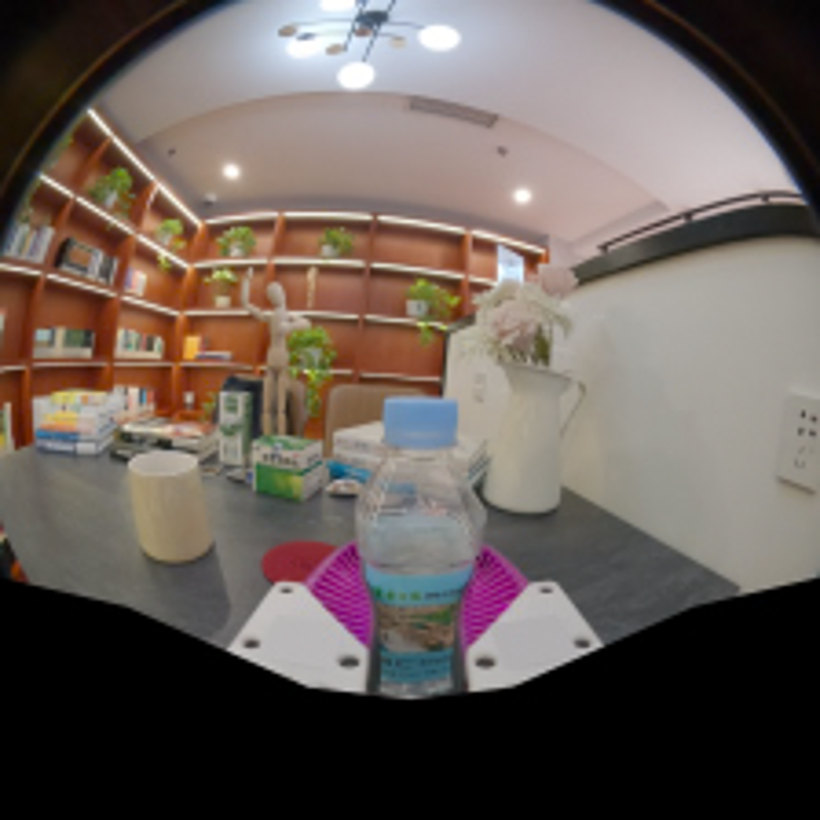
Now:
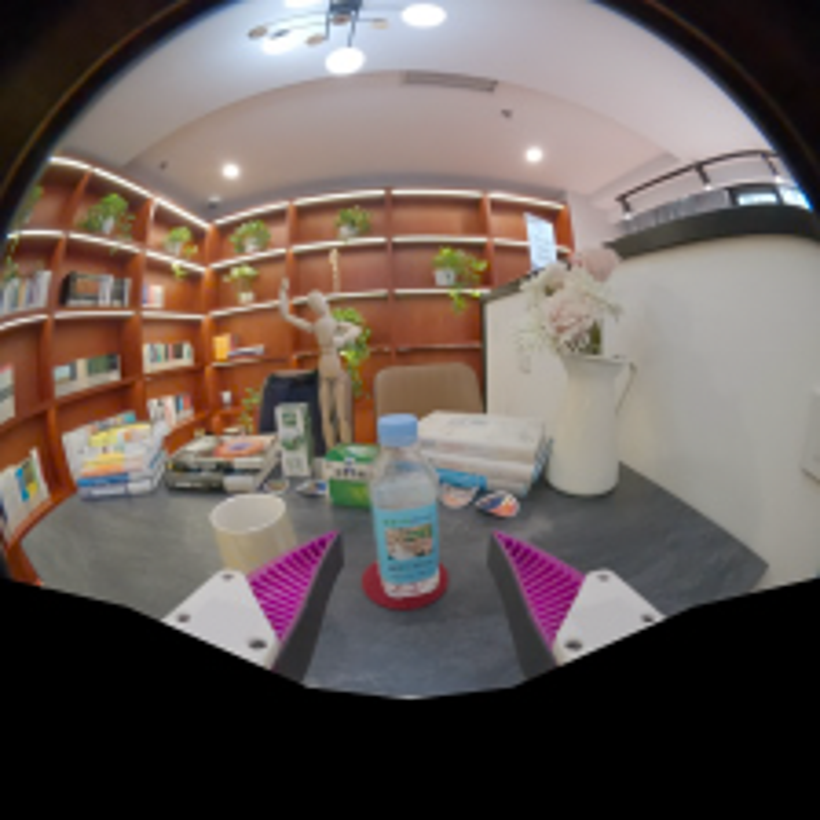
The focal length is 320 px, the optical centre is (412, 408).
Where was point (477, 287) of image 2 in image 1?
[447, 322]
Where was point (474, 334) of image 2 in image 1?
[437, 368]
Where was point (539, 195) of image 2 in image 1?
[522, 238]
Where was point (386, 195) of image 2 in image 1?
[372, 221]
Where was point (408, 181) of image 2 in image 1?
[395, 209]
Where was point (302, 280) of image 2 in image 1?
hidden
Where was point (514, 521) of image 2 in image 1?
hidden
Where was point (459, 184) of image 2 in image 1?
[445, 219]
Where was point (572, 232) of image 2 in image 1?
hidden
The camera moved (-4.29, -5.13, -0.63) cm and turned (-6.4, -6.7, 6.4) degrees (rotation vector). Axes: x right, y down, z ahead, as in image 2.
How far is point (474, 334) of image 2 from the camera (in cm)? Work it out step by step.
In image 1: (437, 368)
Lens distortion: small
Without the rotation = (437, 368) rotated by (6.4, 6.7, -6.4) degrees = (469, 325)
Disparity in y = 325 − 334 = -9 px, too small to triangulate
Depth by eye ≈ 255.3 cm
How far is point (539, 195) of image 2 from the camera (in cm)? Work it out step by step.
In image 1: (522, 238)
Lens distortion: too large to triangulate
Depth by eye ≈ 217.0 cm
